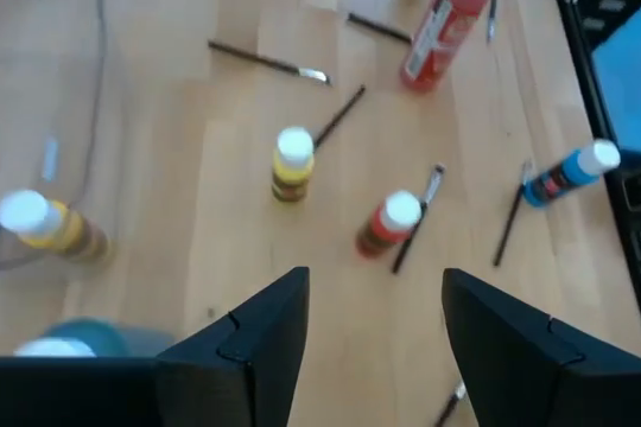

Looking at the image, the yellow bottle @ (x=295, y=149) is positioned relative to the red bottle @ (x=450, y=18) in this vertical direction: down.
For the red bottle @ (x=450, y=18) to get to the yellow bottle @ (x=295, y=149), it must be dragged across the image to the left.
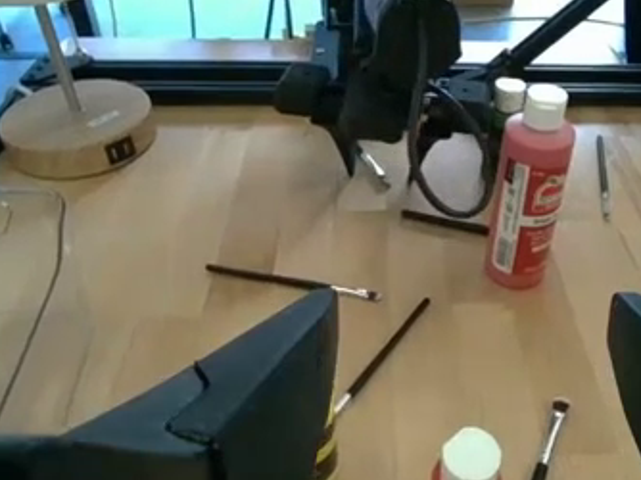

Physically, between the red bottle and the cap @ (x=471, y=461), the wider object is the red bottle.
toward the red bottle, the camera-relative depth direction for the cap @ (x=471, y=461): farther
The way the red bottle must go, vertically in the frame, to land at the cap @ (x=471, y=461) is down.
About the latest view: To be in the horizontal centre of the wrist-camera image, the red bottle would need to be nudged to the left.
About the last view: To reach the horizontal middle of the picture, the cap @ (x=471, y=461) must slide left.
